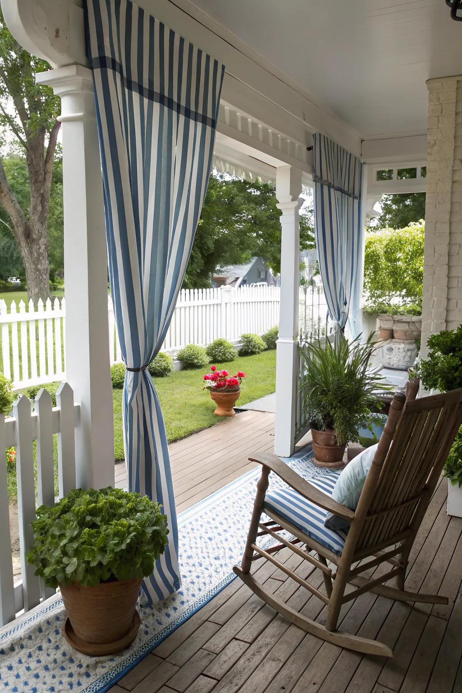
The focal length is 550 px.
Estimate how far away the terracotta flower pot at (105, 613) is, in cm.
202.0
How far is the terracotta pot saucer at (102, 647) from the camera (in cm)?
207.8
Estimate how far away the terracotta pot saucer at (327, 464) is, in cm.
429.7
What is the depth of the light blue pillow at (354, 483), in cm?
218.4
